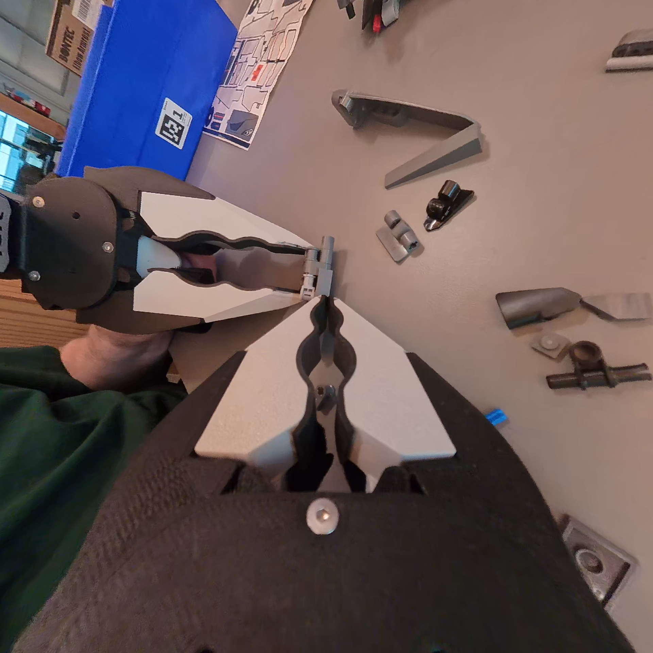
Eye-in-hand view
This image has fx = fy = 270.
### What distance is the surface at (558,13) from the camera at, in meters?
0.114 m

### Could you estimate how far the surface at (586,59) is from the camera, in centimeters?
10.5 cm

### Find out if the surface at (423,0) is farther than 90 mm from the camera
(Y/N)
Y

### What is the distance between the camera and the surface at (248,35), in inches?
11.9 in

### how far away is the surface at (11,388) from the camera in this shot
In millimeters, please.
216 mm

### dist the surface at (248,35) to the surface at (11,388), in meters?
0.414 m

